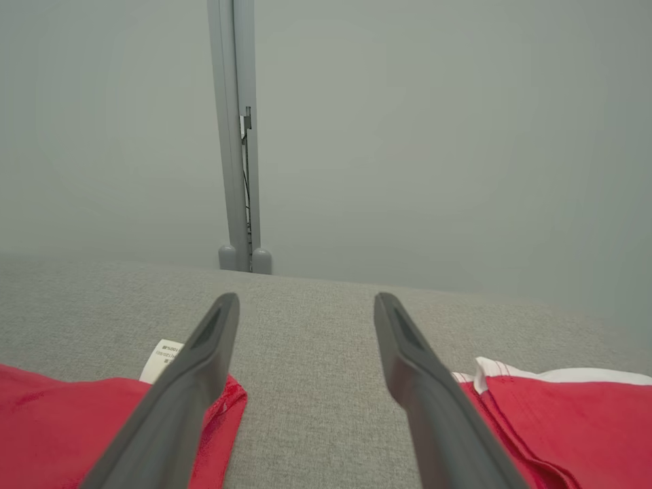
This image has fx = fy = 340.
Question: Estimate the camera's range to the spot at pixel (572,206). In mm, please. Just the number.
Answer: 592

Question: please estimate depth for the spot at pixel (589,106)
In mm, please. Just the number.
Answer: 532

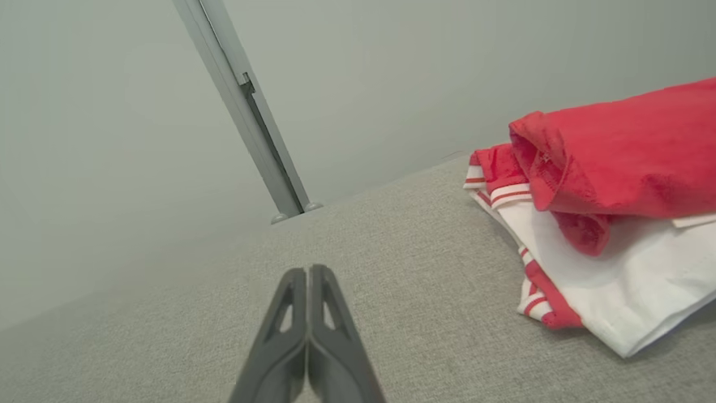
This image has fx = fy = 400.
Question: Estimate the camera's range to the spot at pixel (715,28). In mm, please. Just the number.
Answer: 710

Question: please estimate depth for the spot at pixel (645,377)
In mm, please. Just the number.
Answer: 176

